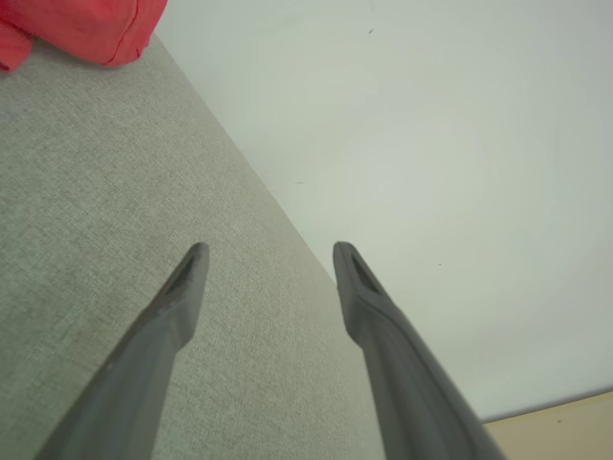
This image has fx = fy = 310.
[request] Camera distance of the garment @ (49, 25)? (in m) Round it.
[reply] I'd say 0.13 m.
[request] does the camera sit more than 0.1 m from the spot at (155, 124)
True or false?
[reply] true
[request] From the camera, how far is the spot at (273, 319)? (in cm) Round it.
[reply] About 25 cm.
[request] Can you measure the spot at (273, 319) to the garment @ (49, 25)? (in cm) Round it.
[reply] 23 cm or so.
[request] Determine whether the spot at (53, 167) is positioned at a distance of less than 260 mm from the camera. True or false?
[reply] true
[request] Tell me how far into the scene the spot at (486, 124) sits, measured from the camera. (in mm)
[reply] 619 mm from the camera.
